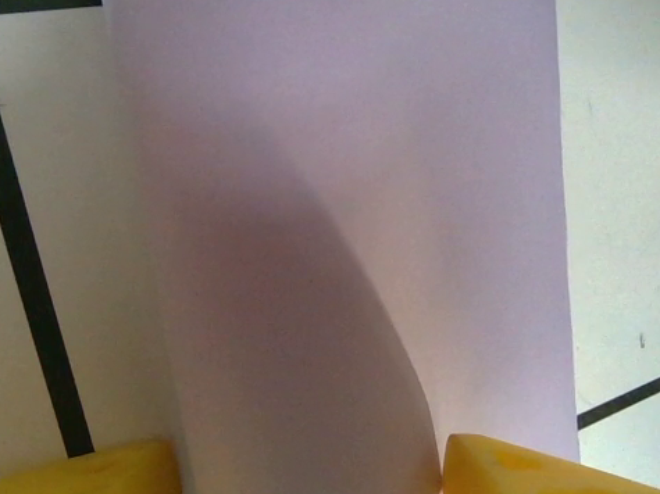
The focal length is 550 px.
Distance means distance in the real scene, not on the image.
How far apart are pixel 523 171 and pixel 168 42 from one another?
2.90 inches

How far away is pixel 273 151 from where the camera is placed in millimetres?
84

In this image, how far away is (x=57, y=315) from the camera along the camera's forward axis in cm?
7.9

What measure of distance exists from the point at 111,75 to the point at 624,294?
119mm

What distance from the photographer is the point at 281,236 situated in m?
0.086

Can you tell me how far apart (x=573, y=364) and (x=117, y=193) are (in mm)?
104

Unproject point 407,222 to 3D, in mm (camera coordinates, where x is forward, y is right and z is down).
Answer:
(97, 13, -4)

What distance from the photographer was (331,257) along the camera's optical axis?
0.090 metres

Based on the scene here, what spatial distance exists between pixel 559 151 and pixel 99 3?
92 millimetres

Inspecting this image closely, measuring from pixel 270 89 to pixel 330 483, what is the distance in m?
0.065

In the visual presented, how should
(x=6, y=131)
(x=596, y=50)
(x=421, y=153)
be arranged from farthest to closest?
(x=596, y=50) > (x=421, y=153) > (x=6, y=131)

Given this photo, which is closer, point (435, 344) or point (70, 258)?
point (70, 258)

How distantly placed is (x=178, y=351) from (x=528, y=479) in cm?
5.3

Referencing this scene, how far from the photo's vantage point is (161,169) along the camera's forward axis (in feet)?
0.256

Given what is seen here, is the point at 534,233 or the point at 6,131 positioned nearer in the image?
the point at 6,131

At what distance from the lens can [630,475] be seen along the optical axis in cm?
14.0

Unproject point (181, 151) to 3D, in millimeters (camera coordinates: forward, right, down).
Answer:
(78, -21, -14)

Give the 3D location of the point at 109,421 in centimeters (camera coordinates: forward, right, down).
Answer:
(8.4, -3.5, 2.7)

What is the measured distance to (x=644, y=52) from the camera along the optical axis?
0.412 feet

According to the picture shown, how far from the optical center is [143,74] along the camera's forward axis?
76 millimetres

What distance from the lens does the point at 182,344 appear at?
83mm

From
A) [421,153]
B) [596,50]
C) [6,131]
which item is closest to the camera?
[6,131]
